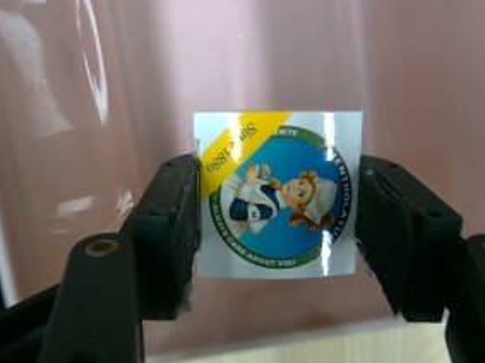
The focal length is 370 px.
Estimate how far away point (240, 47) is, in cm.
21.2
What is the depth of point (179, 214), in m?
0.078
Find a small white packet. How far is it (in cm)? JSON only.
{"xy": [278, 156], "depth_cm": 9.9}
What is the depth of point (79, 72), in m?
0.201
